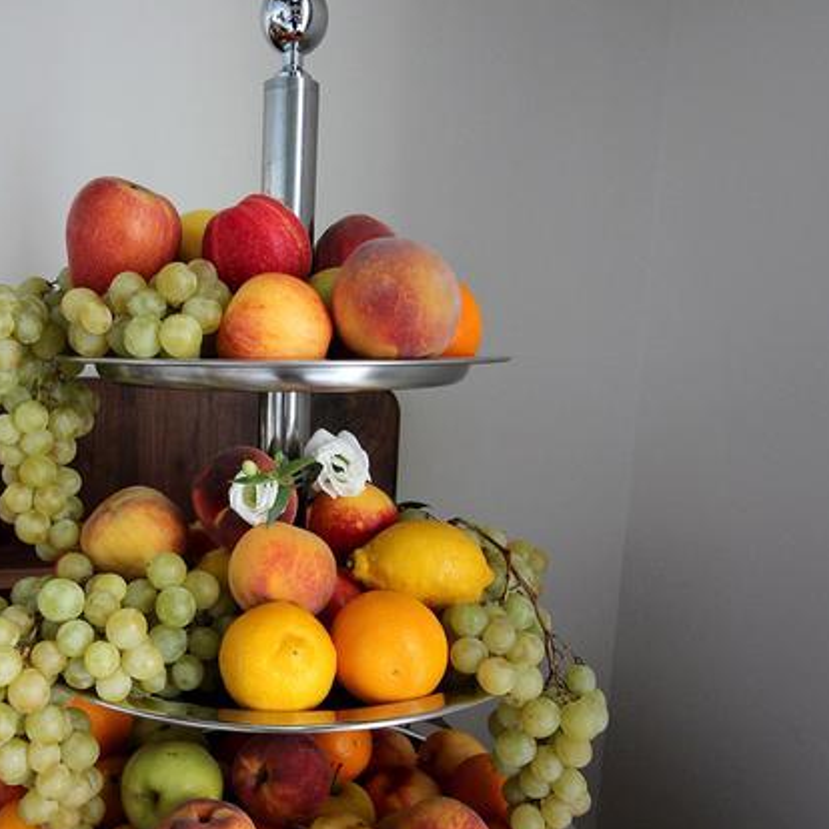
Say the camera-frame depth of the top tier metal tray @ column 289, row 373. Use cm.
68.4 centimeters
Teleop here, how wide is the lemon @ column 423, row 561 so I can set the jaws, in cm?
5.4 centimeters
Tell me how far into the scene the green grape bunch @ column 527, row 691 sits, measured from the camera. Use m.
0.770 meters
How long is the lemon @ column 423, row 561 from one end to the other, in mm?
90 millimeters
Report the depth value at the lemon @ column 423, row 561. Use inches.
30.9 inches
